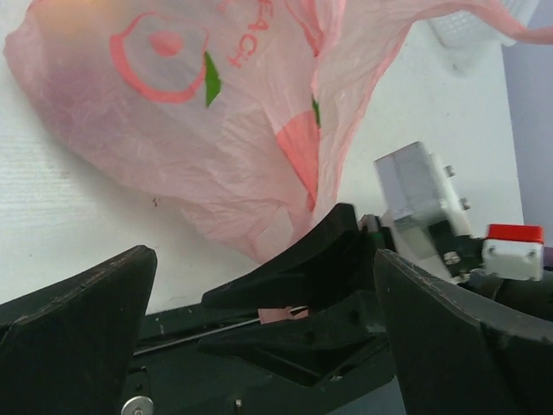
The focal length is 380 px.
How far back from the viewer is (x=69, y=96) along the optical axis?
0.915ft

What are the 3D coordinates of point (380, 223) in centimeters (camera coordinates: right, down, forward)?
(6.1, 0.9, 21.8)

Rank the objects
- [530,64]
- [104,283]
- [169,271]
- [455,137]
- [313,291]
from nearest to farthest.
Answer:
[104,283], [313,291], [169,271], [455,137], [530,64]

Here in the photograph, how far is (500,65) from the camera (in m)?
0.765

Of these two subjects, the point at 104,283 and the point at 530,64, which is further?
the point at 530,64

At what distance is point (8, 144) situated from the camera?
1.026 feet

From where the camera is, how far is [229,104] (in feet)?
0.881

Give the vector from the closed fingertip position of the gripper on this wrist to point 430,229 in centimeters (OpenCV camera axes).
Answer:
(7.0, -1.0, 0.7)

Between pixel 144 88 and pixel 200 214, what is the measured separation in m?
0.102

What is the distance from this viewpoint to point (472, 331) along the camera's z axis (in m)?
0.074

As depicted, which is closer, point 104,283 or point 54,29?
point 104,283

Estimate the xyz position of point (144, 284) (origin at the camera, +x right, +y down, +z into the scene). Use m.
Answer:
(-0.049, 0.029, 0.139)

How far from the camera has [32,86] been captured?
28.1cm

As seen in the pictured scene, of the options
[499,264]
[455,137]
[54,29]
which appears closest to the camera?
[499,264]

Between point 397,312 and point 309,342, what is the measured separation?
0.301 ft

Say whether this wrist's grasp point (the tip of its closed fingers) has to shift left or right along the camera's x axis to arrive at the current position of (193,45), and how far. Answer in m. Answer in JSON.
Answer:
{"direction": "left", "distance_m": 0.053}

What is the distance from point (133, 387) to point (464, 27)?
70.3 centimetres

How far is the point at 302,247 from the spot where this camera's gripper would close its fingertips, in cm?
8.4

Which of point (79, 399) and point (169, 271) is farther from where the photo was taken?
point (169, 271)

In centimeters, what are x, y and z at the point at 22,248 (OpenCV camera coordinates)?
(-21.5, 3.5, 31.3)

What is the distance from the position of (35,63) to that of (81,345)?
0.266 m

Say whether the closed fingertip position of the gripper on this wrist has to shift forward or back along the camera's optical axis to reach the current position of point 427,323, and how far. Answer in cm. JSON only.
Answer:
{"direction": "back", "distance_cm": 5.2}

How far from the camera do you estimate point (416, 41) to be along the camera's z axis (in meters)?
0.618

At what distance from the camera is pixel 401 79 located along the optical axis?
592 millimetres

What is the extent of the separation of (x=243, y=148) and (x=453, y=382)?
21.6 cm

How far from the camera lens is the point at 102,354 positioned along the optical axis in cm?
10.5

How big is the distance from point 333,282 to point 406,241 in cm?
7.9
